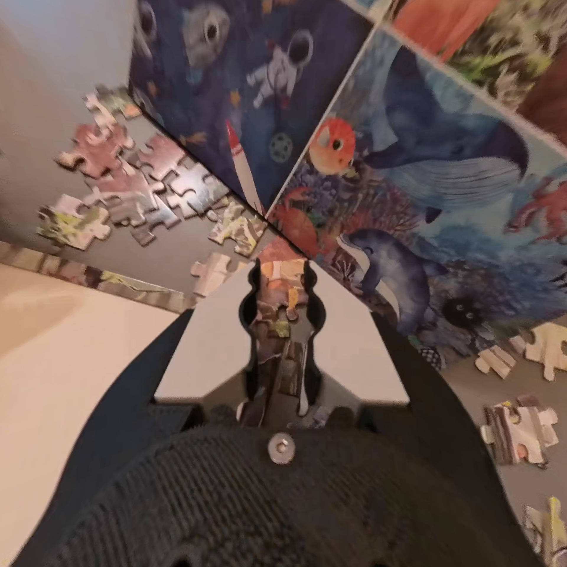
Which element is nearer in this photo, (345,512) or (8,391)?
(345,512)

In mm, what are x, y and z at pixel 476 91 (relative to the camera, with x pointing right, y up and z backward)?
(81, 80, -100)

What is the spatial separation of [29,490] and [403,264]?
0.233 metres

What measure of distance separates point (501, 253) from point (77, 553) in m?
0.168

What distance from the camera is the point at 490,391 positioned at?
0.520 ft

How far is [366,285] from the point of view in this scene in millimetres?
153

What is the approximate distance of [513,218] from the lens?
0.108 m

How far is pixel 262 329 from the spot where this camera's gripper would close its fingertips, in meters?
0.047

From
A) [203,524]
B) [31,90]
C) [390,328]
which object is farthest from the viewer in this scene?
[31,90]

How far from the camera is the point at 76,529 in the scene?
4.0 cm

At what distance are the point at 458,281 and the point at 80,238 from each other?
0.235 m

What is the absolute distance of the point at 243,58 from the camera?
13.8 cm

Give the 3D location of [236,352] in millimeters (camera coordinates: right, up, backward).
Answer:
(-15, -22, -76)

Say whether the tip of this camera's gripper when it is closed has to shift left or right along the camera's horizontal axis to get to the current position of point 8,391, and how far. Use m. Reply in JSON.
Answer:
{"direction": "left", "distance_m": 0.154}

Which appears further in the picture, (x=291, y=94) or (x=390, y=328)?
(x=291, y=94)

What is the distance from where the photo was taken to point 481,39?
0.094 metres

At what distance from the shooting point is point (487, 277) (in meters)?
0.121

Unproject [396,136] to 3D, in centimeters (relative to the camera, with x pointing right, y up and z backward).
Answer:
(5.6, 7.3, -11.8)

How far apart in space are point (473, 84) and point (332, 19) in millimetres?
72

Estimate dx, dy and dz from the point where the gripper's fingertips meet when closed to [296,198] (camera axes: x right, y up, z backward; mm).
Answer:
(9, 41, -2)

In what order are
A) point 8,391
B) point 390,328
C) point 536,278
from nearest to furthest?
point 390,328 → point 536,278 → point 8,391

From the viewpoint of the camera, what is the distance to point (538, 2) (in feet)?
0.276

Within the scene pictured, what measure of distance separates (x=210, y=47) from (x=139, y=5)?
2.49 inches

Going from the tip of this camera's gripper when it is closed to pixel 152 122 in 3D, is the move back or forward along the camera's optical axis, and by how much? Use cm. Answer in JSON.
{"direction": "forward", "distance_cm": 3.8}

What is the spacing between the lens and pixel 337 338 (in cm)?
8.1

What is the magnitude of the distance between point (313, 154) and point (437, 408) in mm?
136

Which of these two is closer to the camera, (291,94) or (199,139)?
(291,94)
